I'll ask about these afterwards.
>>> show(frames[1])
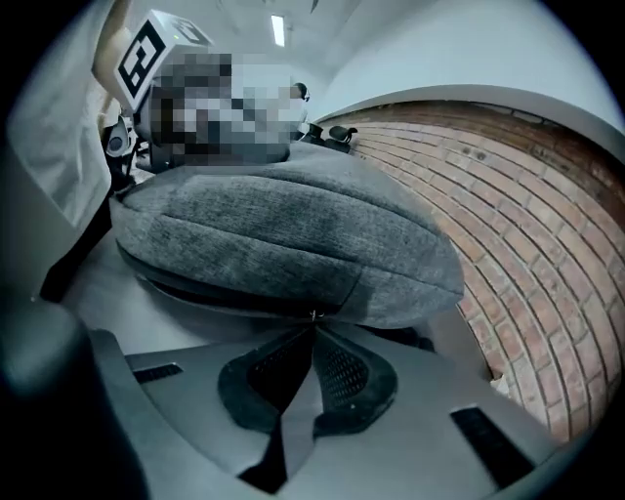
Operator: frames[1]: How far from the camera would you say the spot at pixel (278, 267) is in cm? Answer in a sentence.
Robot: The camera's distance to the spot at pixel (278, 267) comes out to 9.5 cm.
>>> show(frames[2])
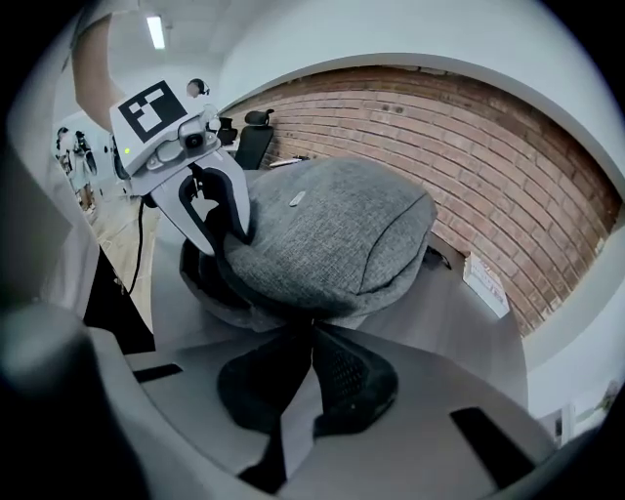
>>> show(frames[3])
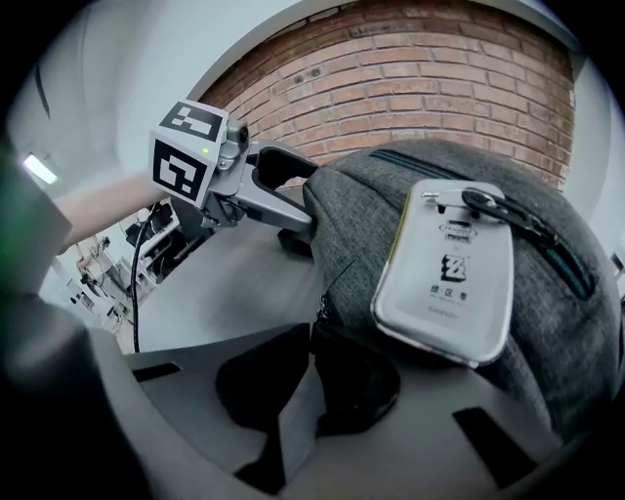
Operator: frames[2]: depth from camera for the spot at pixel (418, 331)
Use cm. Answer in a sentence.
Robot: From the lens, the spot at pixel (418, 331) is about 17.0 cm away.
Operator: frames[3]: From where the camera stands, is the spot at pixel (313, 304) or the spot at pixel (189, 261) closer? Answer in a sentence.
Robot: Out of the spot at pixel (313, 304) and the spot at pixel (189, 261), closest to the camera is the spot at pixel (313, 304).
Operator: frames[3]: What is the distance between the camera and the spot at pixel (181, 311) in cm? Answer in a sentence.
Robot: The depth of the spot at pixel (181, 311) is 22.7 cm.
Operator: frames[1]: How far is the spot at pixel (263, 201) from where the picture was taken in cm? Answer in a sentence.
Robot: The spot at pixel (263, 201) sits 9.4 cm from the camera.
